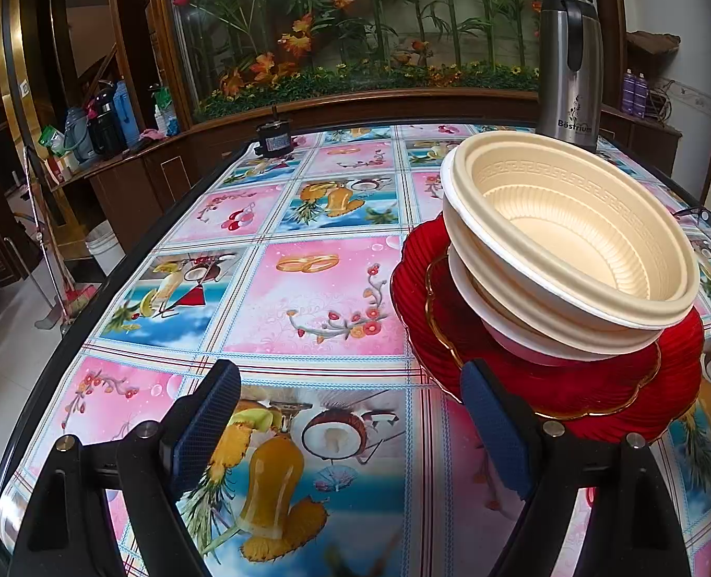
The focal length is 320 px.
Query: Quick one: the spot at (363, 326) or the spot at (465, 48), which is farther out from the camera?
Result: The spot at (465, 48).
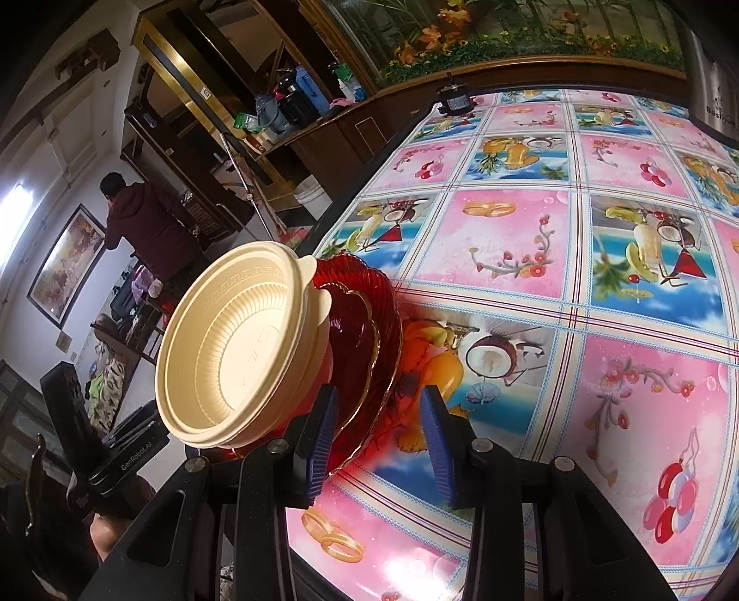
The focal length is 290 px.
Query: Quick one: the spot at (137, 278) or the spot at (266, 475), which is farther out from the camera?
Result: The spot at (137, 278).
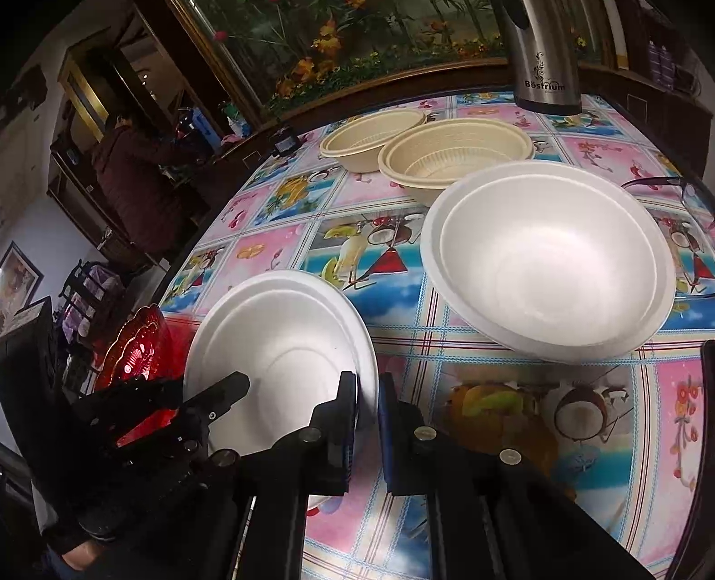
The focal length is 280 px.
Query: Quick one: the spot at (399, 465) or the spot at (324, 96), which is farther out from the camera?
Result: The spot at (324, 96).
